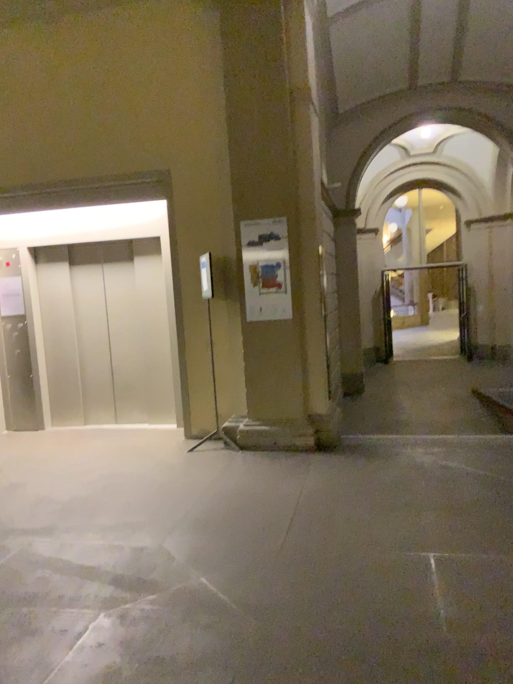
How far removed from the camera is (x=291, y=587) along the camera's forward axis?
2.69 metres

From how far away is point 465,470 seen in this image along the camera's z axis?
411 cm

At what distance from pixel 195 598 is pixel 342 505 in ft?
4.31

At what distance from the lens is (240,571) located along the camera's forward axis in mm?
2869

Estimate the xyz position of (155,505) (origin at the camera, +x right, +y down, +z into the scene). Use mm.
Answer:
(-682, 1158, 3852)

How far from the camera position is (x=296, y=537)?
10.6ft

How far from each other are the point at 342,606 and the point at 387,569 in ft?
1.31

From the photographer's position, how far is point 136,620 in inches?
98.9

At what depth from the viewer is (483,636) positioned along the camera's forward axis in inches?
88.8

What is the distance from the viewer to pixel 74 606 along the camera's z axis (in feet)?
8.71

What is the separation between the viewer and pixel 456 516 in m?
3.37

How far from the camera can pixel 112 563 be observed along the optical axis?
305 centimetres

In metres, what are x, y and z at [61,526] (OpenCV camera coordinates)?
(-1.22, 1.21, 3.58)

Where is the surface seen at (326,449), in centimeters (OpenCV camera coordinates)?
(61, 99, 490)
